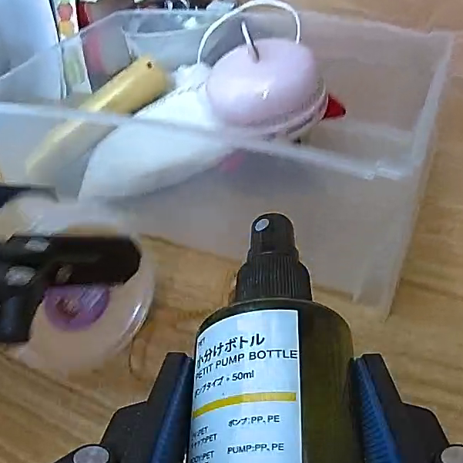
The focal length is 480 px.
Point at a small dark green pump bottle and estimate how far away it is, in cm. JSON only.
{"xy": [275, 454], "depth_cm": 8.6}
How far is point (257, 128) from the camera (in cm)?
22.8
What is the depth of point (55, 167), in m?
0.24
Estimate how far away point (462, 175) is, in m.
0.28
